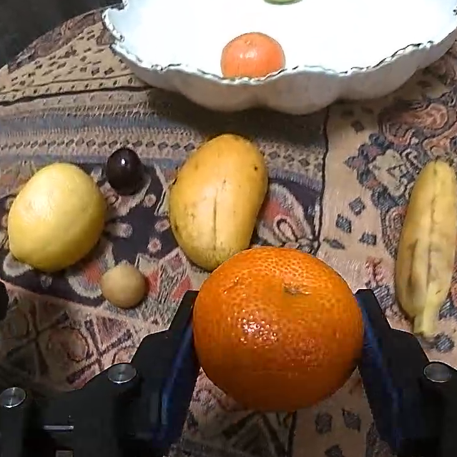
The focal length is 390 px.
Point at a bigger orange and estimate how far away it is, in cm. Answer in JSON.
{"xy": [277, 321], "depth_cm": 8.7}
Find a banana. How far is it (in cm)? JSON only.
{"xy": [426, 248], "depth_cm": 16.4}
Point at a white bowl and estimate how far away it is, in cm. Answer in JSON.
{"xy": [374, 17], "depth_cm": 31.7}
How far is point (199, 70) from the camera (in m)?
0.190
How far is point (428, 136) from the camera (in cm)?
24.0
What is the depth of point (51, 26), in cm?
44.8
